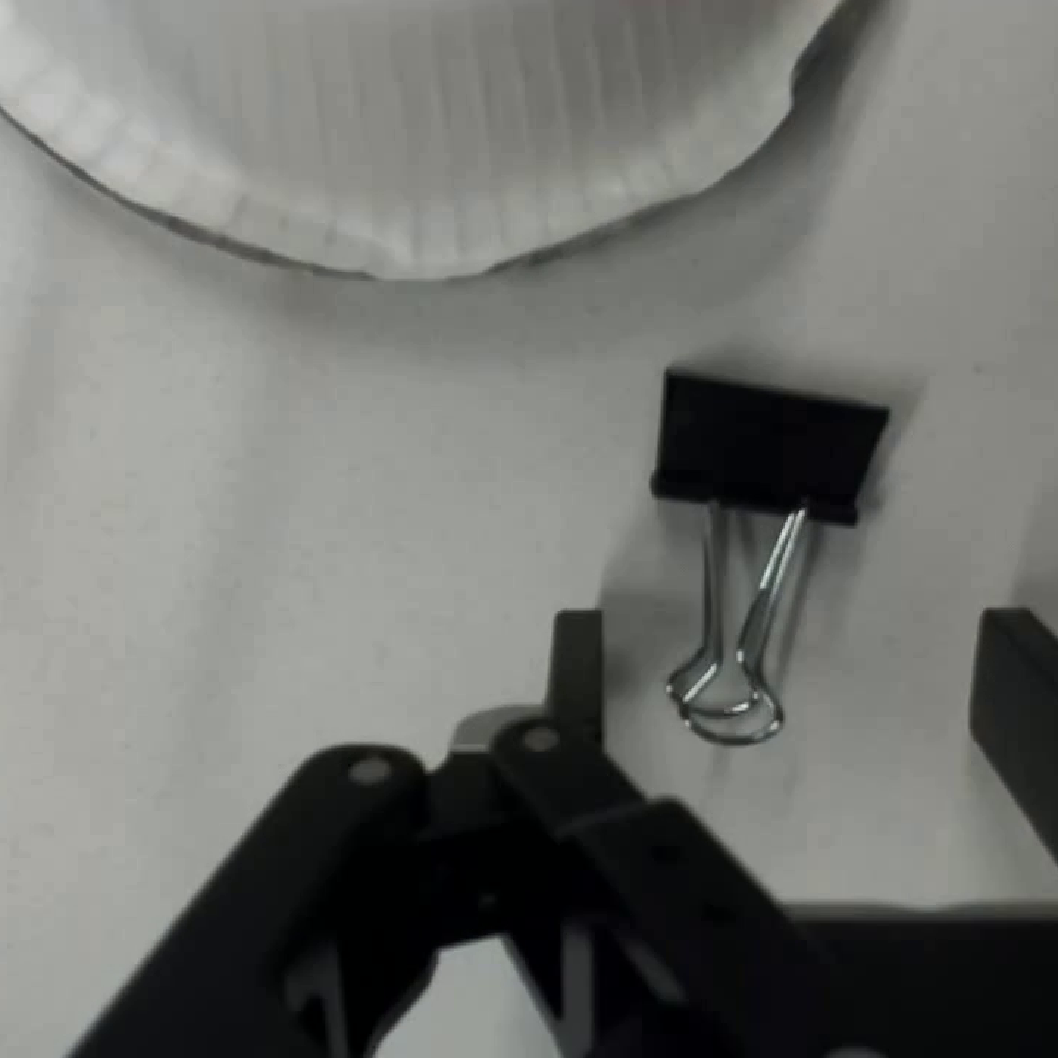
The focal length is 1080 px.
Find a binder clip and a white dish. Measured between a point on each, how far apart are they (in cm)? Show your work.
Binder clip: at (767, 450), depth ≈ 16.6 cm
White dish: at (382, 137), depth ≈ 14.1 cm
Difference in the image plane ≈ 6.7 cm
Depth difference = 16.6 - 14.1 = 2.5 cm
Straight-line distance = √(difference in the image plane² + depth difference²) = √(6.7² + 2.5²) = 7.2 cm
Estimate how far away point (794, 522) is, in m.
0.173
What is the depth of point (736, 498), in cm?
16.7
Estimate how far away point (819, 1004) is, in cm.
7.5
